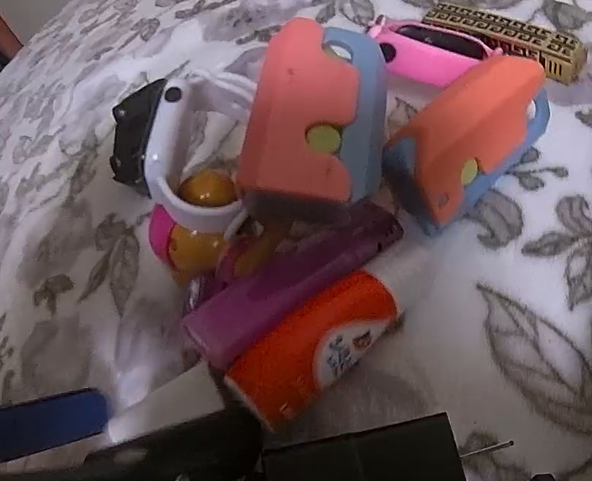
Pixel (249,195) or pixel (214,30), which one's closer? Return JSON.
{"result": "pixel (249,195)"}
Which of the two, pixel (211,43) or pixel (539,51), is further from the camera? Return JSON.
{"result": "pixel (211,43)"}
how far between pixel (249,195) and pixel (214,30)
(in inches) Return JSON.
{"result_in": 9.1}
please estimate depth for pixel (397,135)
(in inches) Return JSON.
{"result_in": 5.5}
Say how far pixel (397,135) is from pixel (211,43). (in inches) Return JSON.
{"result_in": 8.3}
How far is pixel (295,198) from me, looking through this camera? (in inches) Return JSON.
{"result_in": 5.0}
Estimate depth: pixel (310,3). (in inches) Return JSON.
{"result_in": 11.0}
